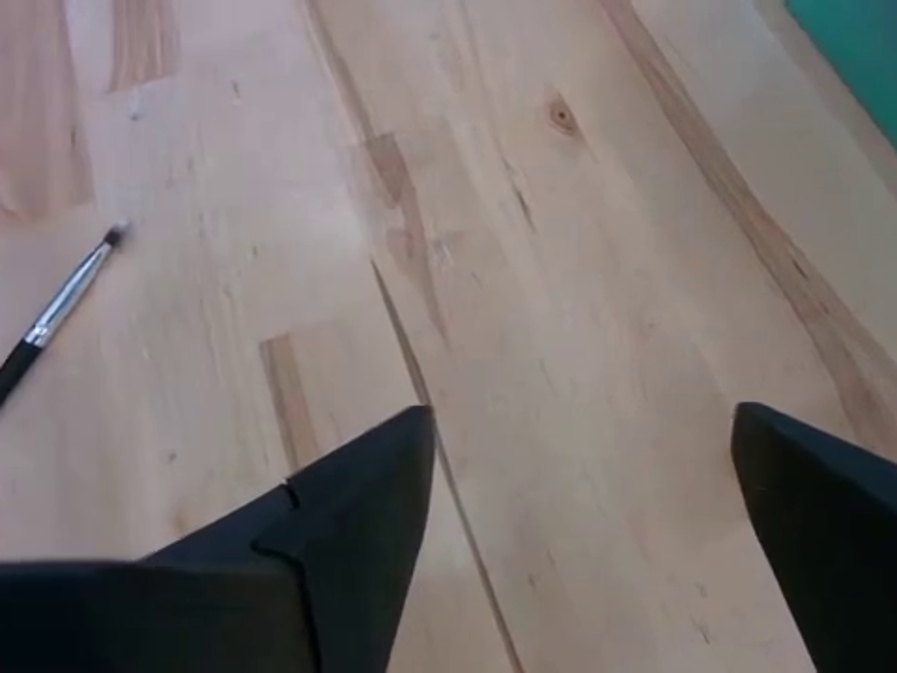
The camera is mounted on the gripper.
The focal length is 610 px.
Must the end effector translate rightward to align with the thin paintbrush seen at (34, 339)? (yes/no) No
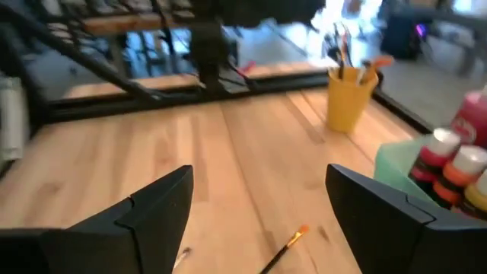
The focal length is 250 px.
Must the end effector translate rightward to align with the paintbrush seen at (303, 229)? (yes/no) Yes
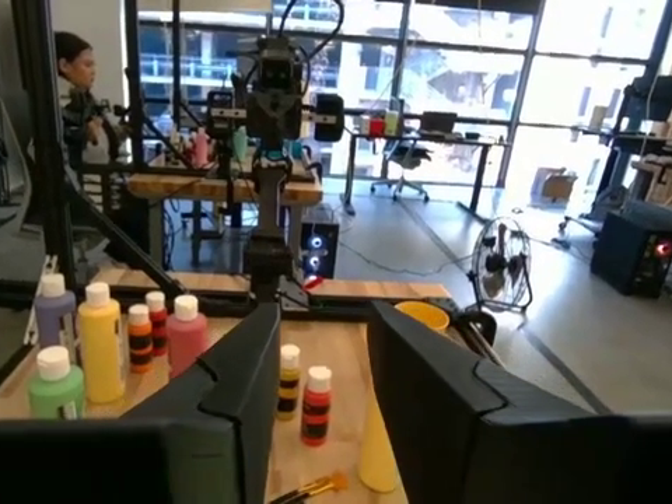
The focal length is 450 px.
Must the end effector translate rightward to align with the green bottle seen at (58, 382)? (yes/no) No
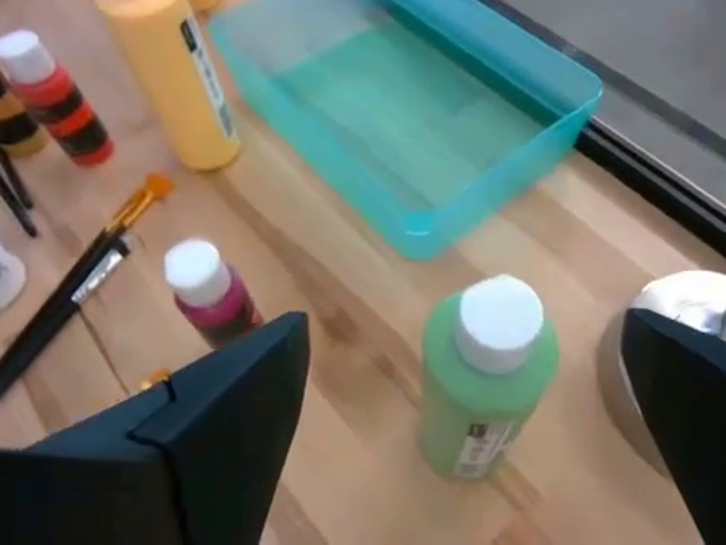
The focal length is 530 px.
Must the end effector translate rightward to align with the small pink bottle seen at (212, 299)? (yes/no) No
